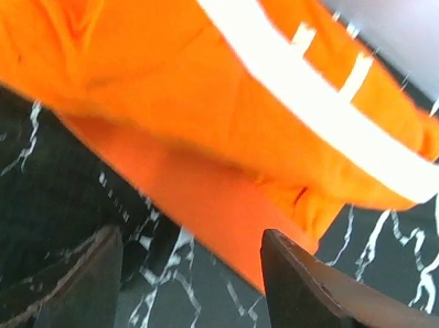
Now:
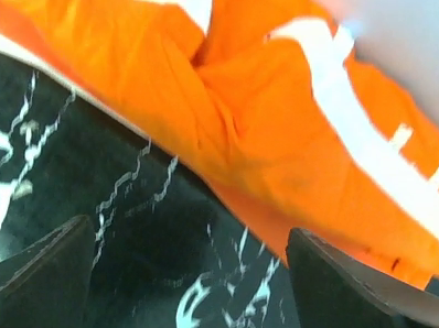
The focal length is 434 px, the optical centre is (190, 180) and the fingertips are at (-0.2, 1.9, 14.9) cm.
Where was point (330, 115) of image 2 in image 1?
[210, 8]
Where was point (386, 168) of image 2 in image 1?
[291, 78]
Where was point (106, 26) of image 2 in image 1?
out of view
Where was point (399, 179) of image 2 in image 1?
[308, 91]
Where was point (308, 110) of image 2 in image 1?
out of view
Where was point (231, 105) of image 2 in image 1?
out of view
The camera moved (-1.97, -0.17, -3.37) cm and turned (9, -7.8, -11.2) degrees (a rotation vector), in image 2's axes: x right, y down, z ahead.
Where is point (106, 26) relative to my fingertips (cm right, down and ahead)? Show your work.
Match in image 1: out of view, so can't triangulate
Estimated depth ≈ 13.0 cm
Right of the camera = (x - centre x) × depth / focal length = (106 - 190) × 13.0 / 434 = -2.5 cm
Down from the camera = (y - centre y) × depth / focal length = (26 - 180) × 13.0 / 434 = -4.6 cm
From the fingertips = (right, down, depth) - fingertips = (-2.5, -4.6, 13.0) - (-0.2, 1.9, 14.9) = (-2.3, -6.5, -1.9) cm
Is that point where the fingertips would close? no
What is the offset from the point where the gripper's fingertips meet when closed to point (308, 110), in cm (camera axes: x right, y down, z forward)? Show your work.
Match in image 1: out of view, so can't triangulate
Estimated depth ≈ 15.8 cm
Right of the camera = (x - centre x) × depth / focal length = (308 - 190) × 15.8 / 434 = 4.3 cm
Down from the camera = (y - centre y) × depth / focal length = (110 - 180) × 15.8 / 434 = -2.5 cm
From the fingertips = (right, down, depth) - fingertips = (4.3, -2.5, 15.8) - (-0.2, 1.9, 14.9) = (4.5, -4.4, 0.9) cm
Is that point where the fingertips would close? no
